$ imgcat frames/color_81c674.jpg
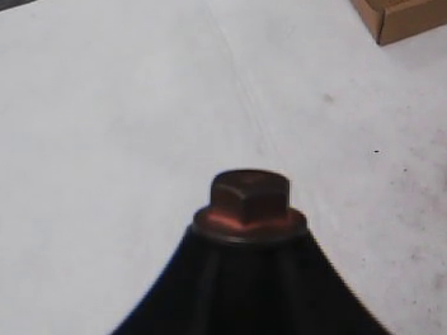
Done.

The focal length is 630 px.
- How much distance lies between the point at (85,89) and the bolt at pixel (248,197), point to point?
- 15.6 in
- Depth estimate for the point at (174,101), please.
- 18.4 in
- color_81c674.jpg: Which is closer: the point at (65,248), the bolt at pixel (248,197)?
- The bolt at pixel (248,197)
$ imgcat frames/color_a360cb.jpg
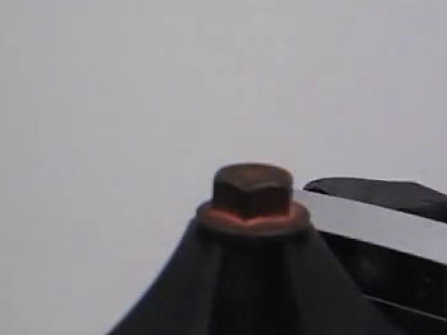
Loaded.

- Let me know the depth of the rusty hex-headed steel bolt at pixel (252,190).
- 4.2 in
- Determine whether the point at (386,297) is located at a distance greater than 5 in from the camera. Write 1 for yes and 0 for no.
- 1
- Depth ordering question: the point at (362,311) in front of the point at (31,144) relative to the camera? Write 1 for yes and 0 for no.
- 1
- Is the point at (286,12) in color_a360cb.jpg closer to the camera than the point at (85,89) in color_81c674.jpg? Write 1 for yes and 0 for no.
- 0
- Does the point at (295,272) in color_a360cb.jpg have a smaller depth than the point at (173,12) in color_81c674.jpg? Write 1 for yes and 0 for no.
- 1
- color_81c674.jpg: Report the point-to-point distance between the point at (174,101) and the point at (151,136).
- 1.3 in
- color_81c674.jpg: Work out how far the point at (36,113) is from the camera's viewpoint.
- 18.9 in
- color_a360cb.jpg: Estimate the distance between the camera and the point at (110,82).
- 26.9 in
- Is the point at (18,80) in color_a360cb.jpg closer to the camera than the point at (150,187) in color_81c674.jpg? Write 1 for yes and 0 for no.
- 0
